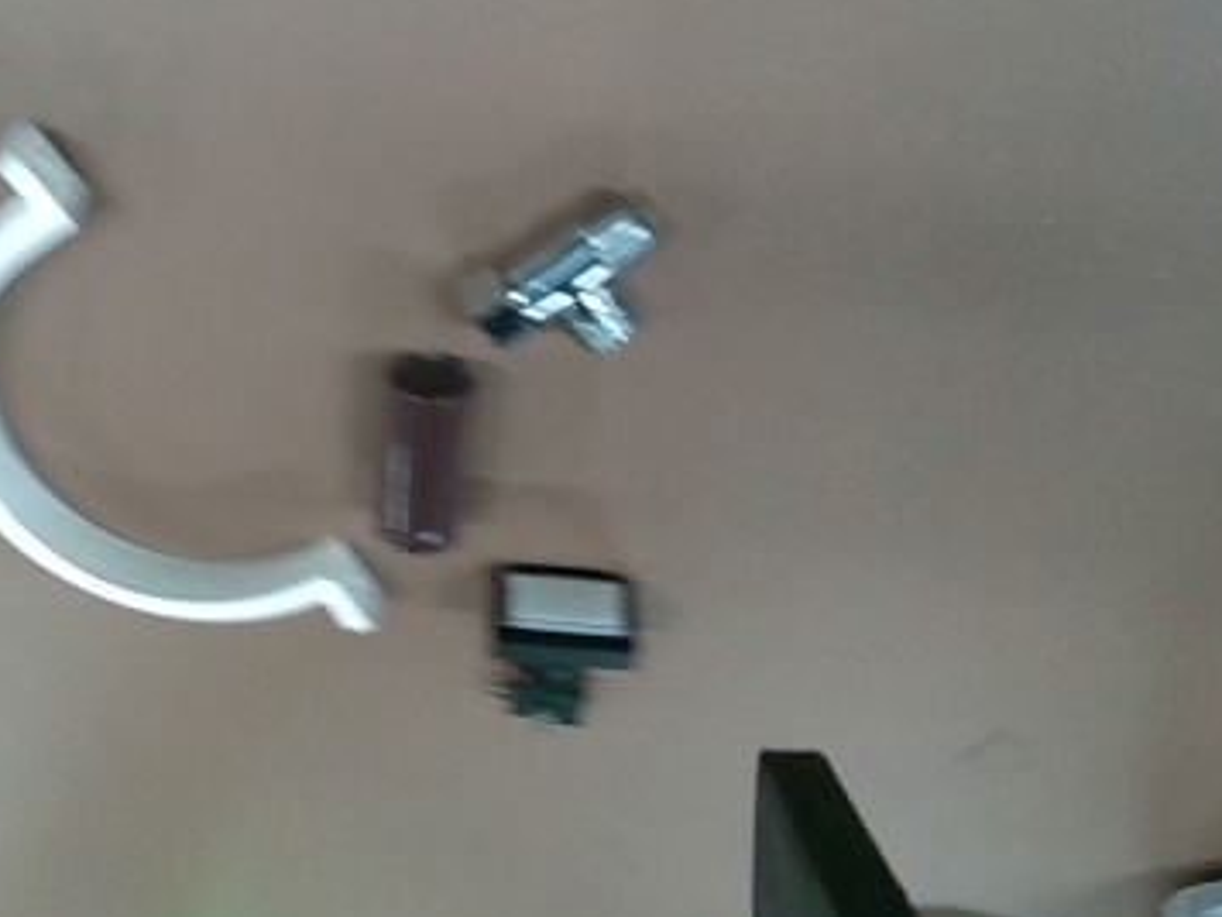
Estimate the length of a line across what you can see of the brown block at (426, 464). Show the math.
True size ~ 6.6 cm
Endpoints: (422, 551), (432, 352)
Size in pixels = sqrt((432 - 422)**2 + (551 - 352)**2) = 199 px
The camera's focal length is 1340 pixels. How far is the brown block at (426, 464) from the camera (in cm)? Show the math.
Distance = focal length * true size / size in pixels = 1340 * 6.6 / 199 = 44.4 cm
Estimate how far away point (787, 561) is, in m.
0.469
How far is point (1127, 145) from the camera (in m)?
0.395
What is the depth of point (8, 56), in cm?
39.2
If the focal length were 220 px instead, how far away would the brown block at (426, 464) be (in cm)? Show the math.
Distance = focal length * true size / size in pixels = 220 * 6.6 / 199 = 7.3 cm
